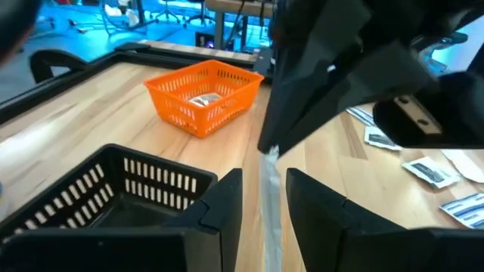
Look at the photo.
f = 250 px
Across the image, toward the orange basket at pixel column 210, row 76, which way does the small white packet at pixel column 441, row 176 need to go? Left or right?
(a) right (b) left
(b)
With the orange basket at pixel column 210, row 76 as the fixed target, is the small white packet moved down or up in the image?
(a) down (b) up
(b)
